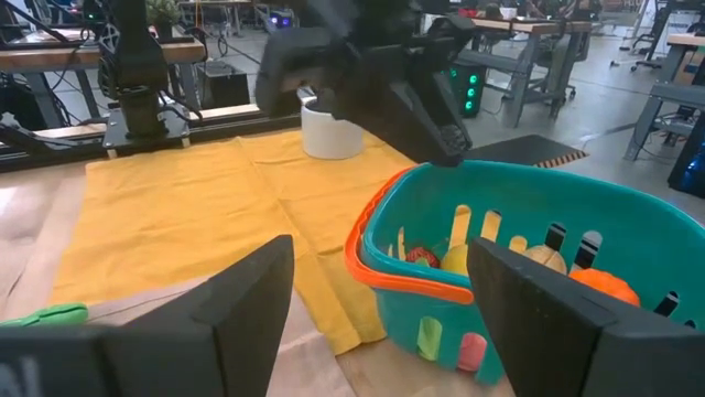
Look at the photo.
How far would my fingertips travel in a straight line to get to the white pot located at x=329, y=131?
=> Distance is 44.1 cm.
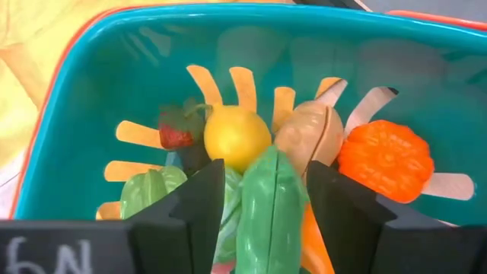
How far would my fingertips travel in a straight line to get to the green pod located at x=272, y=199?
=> Distance is 1.1 cm.
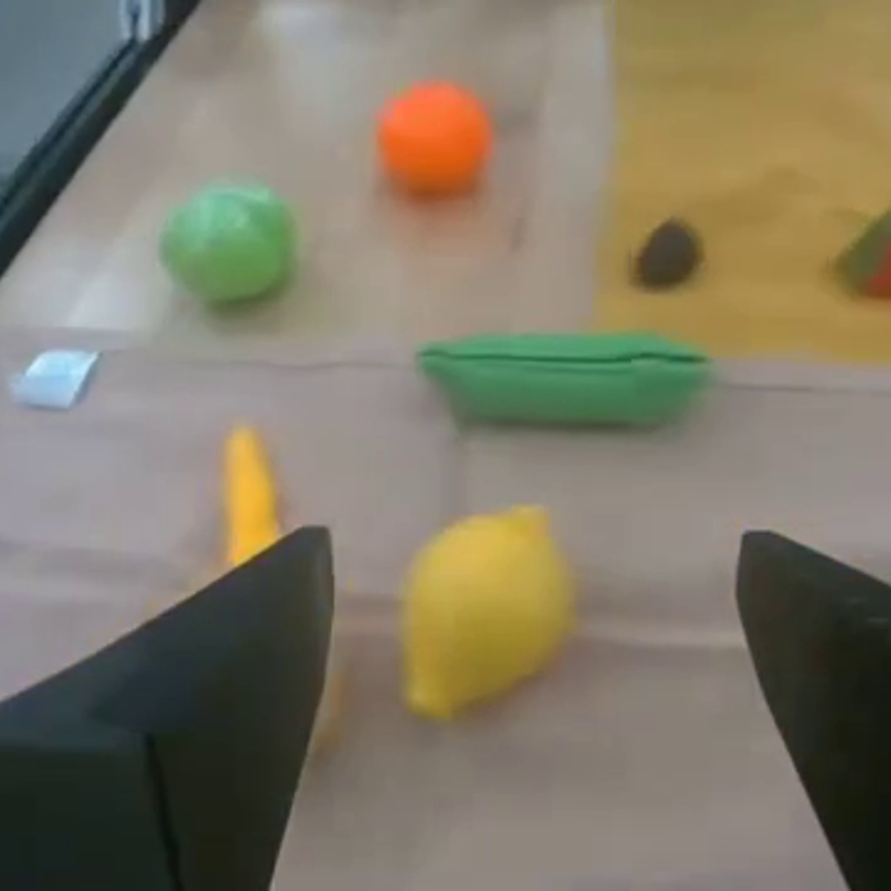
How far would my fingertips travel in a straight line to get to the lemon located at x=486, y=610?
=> Distance is 9.5 cm.
